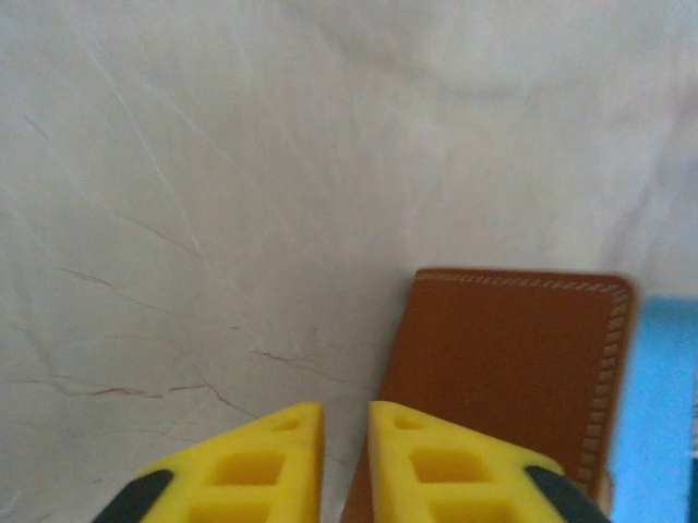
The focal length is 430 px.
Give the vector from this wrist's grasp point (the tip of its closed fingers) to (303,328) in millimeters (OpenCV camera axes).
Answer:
(-13, -14, 45)

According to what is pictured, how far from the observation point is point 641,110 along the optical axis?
0.280m

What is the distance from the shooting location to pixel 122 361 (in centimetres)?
10.8

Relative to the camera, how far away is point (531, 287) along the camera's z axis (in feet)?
0.398

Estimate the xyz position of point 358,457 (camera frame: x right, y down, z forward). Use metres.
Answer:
(0.005, 0.069, 0.152)

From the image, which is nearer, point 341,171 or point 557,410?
point 557,410

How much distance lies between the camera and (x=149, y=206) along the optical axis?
0.110 m

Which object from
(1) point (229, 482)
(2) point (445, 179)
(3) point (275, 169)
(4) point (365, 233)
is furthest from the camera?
(2) point (445, 179)

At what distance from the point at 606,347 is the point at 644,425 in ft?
0.614

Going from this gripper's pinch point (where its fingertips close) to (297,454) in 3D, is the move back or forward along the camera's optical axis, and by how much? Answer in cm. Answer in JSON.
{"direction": "back", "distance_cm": 2.5}

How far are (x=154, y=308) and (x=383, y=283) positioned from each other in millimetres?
78

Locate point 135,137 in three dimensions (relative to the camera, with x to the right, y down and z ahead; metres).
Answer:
(-0.053, -0.032, 0.108)

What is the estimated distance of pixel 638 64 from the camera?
0.901 ft

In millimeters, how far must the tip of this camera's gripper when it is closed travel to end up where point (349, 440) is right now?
63

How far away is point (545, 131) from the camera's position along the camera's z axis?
21.4 cm

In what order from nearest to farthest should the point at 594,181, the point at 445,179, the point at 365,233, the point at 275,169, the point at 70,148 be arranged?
the point at 70,148
the point at 275,169
the point at 365,233
the point at 445,179
the point at 594,181

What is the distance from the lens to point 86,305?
10.3 cm

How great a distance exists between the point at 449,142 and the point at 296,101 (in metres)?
0.071

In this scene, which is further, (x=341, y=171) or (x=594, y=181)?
(x=594, y=181)

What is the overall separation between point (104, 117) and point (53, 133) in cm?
1.2

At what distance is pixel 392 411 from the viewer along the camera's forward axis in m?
0.083

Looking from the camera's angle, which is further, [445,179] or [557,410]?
[445,179]

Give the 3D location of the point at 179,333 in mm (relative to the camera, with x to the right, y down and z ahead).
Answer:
(-44, 19, 116)

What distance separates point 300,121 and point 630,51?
9.96 inches

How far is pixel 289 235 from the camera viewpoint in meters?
0.134

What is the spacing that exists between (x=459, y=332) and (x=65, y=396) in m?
0.107

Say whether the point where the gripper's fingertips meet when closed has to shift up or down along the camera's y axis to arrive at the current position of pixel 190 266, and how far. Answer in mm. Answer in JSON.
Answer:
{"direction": "up", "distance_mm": 34}
